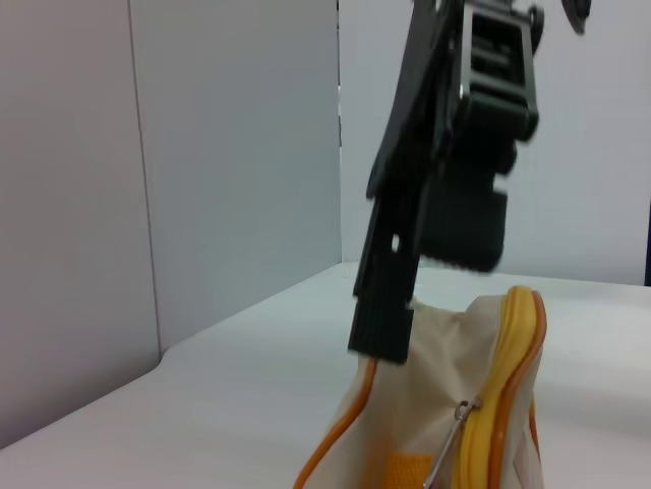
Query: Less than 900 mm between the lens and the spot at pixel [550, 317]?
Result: yes
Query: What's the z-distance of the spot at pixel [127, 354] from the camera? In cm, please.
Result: approx. 53.8 cm
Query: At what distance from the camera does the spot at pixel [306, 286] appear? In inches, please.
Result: approx. 31.2 in
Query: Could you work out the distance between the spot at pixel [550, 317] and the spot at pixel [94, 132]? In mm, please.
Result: approx. 473 mm
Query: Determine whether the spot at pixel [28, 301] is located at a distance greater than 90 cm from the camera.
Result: no
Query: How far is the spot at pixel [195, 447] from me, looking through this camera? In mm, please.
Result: approx. 408 mm
